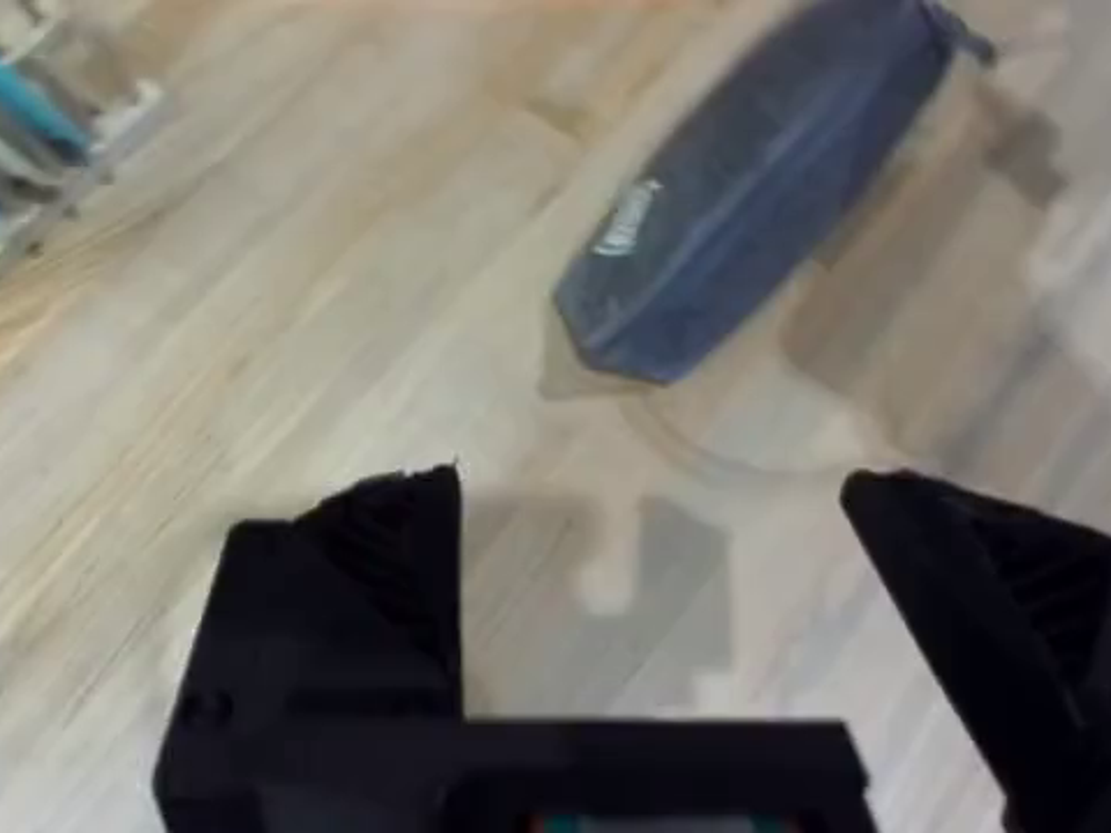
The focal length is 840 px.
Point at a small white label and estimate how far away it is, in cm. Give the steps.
Location: (621, 239)
Edges: (610, 256), (652, 181)
Apparent span = √((652 − 610)² + (256 − 181)²) = 86 px
Actual span ≈ 3.9 cm
Distance from the camera = focal length × actual span / apparent span = 840 × 3.9 / 86 = 38.1 cm
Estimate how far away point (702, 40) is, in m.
0.460
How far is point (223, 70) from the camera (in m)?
0.436
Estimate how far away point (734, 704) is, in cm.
38.9
